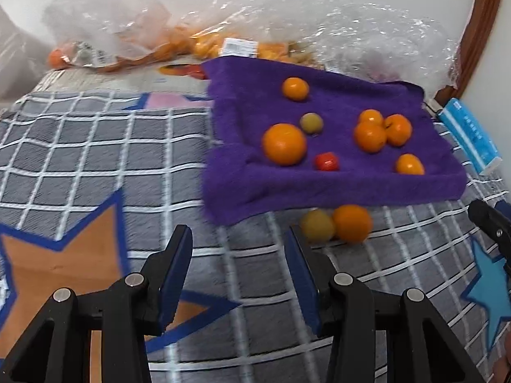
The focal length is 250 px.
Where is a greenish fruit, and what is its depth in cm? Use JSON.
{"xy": [311, 122], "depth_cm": 26.6}
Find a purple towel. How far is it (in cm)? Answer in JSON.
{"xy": [242, 177], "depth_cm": 17.6}
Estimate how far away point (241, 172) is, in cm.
17.6
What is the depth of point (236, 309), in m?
0.140
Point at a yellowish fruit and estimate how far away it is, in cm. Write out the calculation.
Location: (316, 225)
Opposite edges: (312, 209), (323, 242)
Size in pixels = √((323 - 312)² + (242 - 209)²) = 35 px
True size ≈ 2.6 cm
Distance = focal length × true size / size in pixels = 250 × 2.6 / 35 = 18.6 cm
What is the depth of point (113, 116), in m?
0.249
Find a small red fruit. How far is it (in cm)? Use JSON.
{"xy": [326, 162], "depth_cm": 22.2}
